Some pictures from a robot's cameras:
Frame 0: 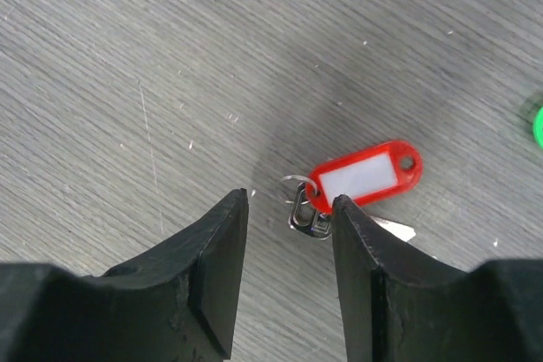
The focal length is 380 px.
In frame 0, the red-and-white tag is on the right.
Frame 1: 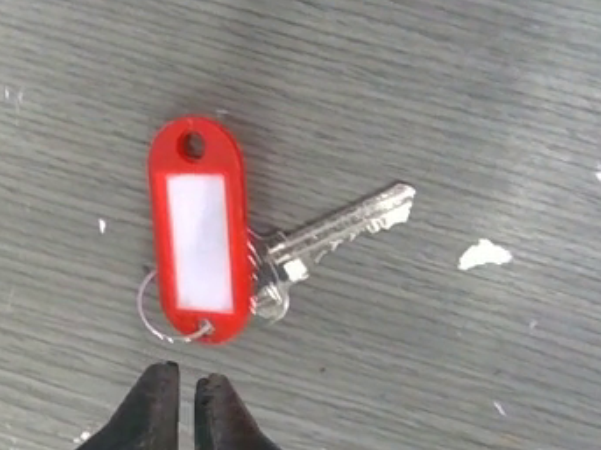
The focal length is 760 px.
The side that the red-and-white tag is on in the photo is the left.
